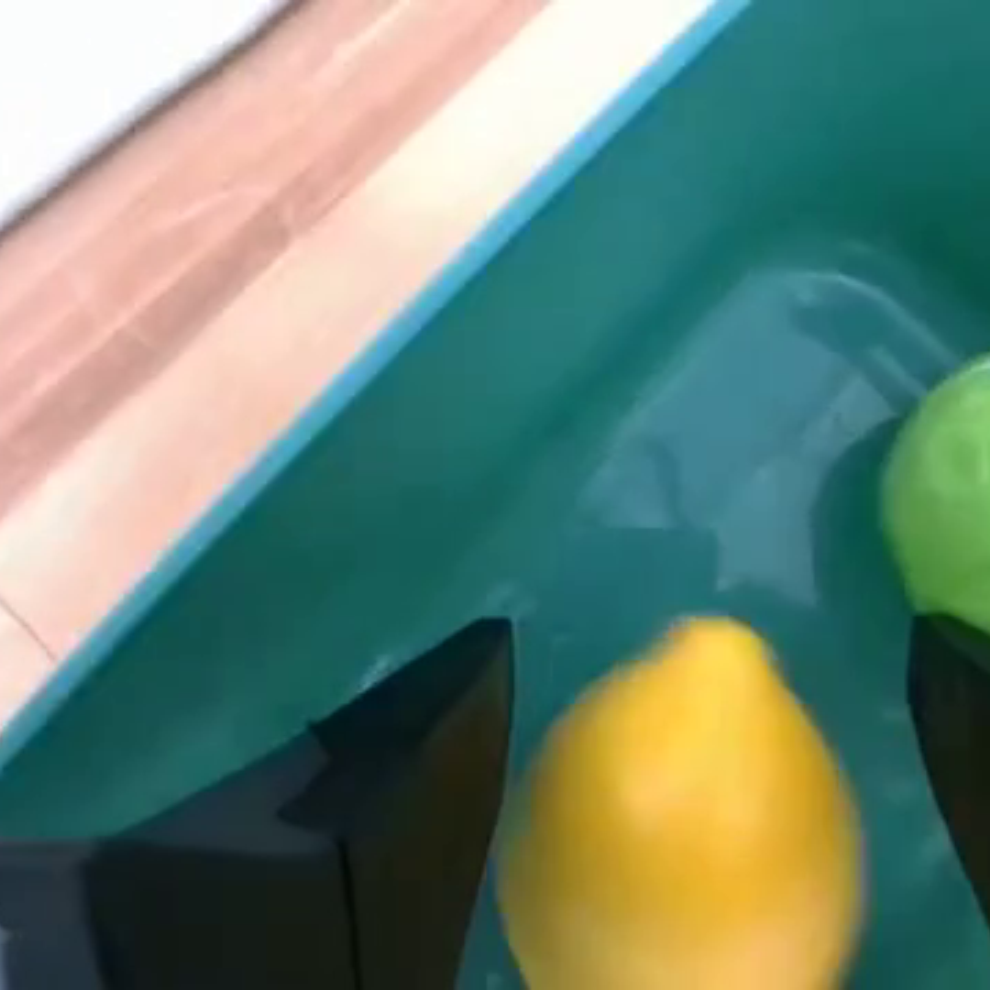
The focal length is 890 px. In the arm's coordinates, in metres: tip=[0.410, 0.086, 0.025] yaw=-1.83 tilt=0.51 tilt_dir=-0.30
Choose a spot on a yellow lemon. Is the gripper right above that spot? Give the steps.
Yellow lemon: pixel (683, 842)
Spot straight below the gripper: (708, 650)
Error right in the picture: about -0.004 m
Error up in the picture: about -0.021 m
Picture right, in the arm's axes = (cos(yaw), sin(yaw)) = (cos(-1.83), sin(-1.83)) = (-0.256, -0.967)
Picture up, in the arm's axes = (-sin(yaw), cos(yaw)) = (0.967, -0.256)
Move = error right * picture right + error up * picture up = -0.004 * (-0.256, -0.967) + (-0.021) * (0.967, -0.256) = (-0.019, 0.009) m
New position = tip + move = (0.410, 0.086) + (-0.019, 0.009) = (0.391, 0.095) m
Length of the move = sqrt((-0.019)^2 + 0.009^2) = 0.021 m
Lined up (within 0.02 m)? 0.021 >= 0.02, so no
